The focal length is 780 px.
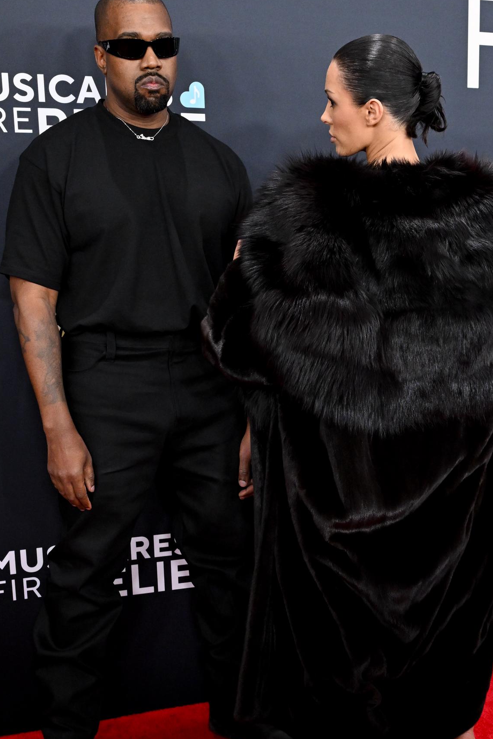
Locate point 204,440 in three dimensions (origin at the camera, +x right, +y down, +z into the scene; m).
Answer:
(-0.11, 0.19, 2.09)

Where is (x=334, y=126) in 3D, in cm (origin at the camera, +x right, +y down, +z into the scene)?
(20, -55, 182)

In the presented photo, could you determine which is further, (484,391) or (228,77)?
(228,77)

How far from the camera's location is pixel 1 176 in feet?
6.97

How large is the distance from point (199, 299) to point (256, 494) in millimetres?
526

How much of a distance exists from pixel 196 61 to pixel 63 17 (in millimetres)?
365

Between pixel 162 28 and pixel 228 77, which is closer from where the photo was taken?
pixel 162 28

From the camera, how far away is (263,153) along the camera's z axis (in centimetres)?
235

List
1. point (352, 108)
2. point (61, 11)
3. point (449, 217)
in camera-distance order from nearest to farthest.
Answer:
point (449, 217), point (352, 108), point (61, 11)

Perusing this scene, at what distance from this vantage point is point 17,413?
2.21 m

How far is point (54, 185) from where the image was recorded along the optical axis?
1.88 m

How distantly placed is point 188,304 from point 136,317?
0.14 meters

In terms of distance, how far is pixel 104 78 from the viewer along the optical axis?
86.0 inches

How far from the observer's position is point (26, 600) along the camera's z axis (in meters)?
2.28

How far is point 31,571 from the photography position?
2.27 m

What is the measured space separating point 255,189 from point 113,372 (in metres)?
0.77

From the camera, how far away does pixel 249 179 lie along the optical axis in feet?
7.65

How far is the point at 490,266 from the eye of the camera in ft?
5.02

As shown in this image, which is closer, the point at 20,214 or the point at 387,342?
the point at 387,342

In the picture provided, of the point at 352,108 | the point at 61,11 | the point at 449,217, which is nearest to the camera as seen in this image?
the point at 449,217

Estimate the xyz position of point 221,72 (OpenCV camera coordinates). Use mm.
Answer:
(-70, -840, 2272)

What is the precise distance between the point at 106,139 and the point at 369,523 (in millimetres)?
1125

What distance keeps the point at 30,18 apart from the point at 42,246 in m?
0.66
